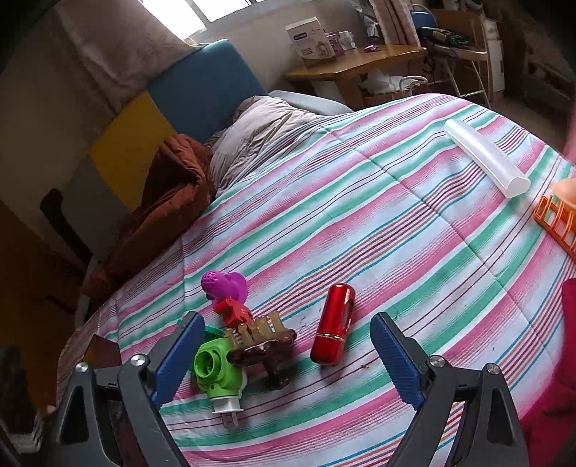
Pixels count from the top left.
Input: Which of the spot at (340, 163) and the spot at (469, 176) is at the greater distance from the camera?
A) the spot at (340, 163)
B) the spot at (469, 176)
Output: A
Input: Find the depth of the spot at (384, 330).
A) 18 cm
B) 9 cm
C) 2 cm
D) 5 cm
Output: B
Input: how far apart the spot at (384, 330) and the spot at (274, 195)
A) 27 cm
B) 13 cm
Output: A
